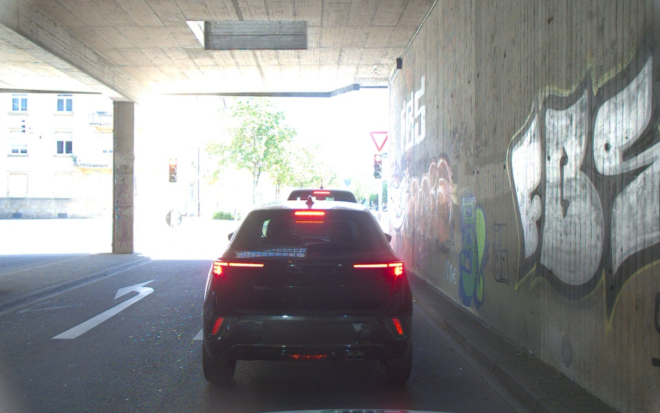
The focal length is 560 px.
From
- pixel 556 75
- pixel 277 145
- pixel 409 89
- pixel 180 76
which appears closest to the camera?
pixel 556 75

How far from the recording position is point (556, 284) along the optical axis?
16.7 ft

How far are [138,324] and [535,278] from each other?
15.8 feet

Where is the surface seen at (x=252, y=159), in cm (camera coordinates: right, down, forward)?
(-868, -433, 5805)

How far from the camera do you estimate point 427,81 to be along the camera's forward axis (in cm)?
1060

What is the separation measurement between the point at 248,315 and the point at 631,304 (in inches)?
111

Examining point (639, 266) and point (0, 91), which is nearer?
point (639, 266)

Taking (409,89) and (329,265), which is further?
(409,89)

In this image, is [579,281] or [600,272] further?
[579,281]

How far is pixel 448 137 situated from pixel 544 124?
3758 millimetres

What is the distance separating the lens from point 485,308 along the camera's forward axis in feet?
23.7

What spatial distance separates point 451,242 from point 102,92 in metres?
9.78

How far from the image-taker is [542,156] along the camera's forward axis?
17.7ft

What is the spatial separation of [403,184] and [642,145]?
32.2 ft

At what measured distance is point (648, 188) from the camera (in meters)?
3.71

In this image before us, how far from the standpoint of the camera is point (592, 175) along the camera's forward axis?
4468 mm

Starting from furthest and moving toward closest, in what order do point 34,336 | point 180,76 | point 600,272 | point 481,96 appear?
point 180,76 > point 481,96 > point 34,336 > point 600,272

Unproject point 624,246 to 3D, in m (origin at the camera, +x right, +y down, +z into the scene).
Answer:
(2.07, 0.29, 3.97)

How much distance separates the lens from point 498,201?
21.8 ft

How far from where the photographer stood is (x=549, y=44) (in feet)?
17.3

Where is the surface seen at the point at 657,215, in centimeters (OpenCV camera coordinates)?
(209, 8, 360)

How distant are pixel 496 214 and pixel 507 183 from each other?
1.59 ft

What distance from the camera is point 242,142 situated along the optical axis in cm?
5382
